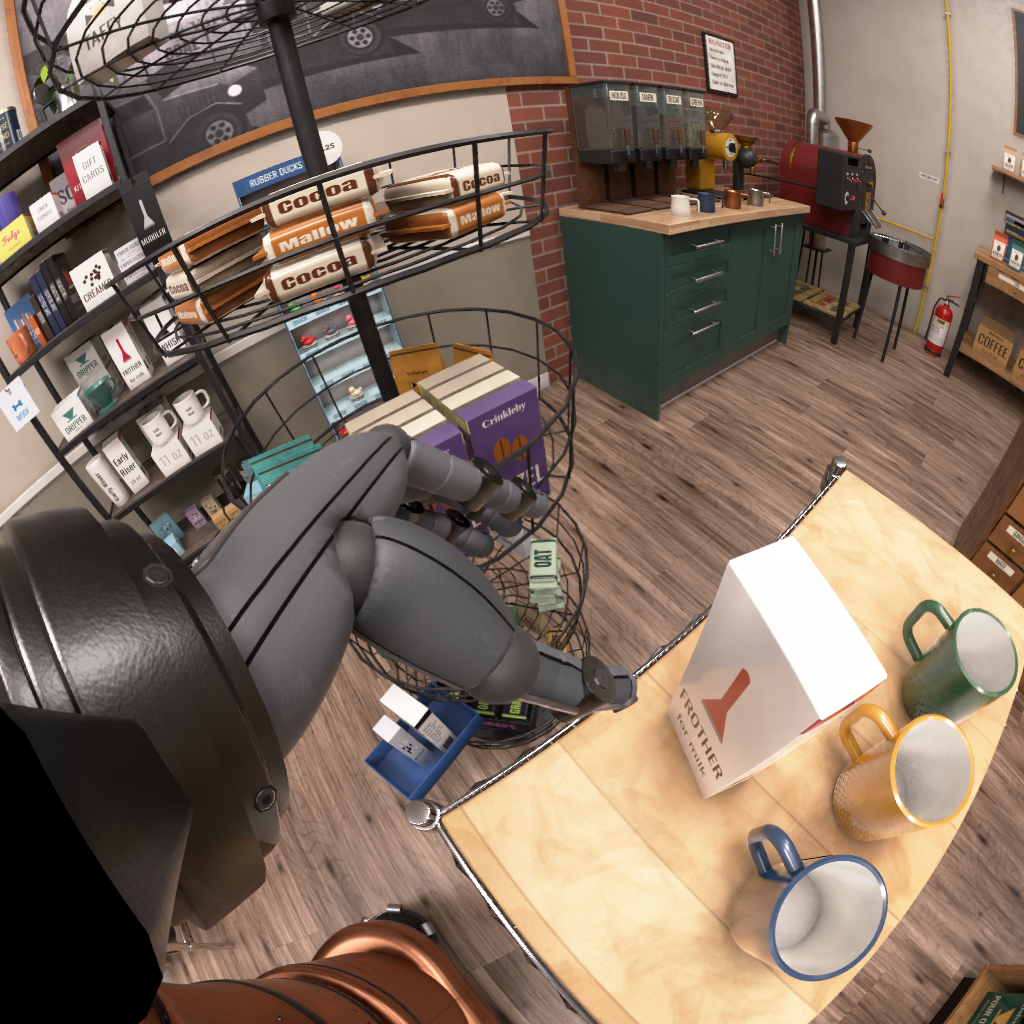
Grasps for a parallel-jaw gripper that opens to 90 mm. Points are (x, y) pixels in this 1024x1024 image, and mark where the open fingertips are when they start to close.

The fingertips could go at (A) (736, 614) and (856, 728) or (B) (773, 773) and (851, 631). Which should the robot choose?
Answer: B

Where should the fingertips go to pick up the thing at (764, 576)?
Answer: [[714, 589], [805, 746]]

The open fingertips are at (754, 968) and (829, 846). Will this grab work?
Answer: Yes

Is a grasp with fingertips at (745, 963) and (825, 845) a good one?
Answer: Yes

